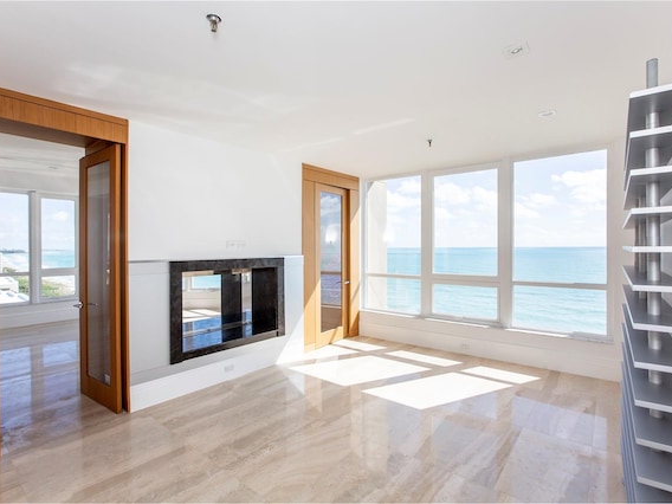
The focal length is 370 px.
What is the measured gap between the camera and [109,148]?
3335mm

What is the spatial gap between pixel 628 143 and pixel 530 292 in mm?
3589

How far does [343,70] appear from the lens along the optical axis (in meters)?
2.40

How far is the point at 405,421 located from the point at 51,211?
7.71 metres

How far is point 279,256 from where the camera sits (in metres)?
4.66

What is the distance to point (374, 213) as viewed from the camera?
20.3 feet

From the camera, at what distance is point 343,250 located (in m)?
5.85

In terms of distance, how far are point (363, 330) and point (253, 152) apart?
3303 millimetres

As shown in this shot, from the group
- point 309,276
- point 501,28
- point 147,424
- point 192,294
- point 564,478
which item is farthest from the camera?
point 309,276

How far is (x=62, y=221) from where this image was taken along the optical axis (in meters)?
7.38

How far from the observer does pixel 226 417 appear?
10.5 ft

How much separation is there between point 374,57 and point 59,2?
1.61 metres

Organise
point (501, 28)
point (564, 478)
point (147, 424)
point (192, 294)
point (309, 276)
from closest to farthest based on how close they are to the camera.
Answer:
point (501, 28) < point (564, 478) < point (147, 424) < point (192, 294) < point (309, 276)

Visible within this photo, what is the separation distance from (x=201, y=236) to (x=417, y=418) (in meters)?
2.74

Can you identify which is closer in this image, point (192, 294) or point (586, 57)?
point (586, 57)

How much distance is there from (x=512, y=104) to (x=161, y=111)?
2.90 meters

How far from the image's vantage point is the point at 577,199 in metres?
4.33

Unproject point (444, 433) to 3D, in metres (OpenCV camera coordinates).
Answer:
(0.85, 1.42, 2.86)

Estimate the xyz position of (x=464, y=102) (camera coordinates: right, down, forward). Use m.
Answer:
(1.02, -1.19, 2.91)

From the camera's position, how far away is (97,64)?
232cm

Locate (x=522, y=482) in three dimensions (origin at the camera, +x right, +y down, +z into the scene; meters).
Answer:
(1.16, 1.43, 2.27)

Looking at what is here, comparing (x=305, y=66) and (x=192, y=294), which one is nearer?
(x=305, y=66)
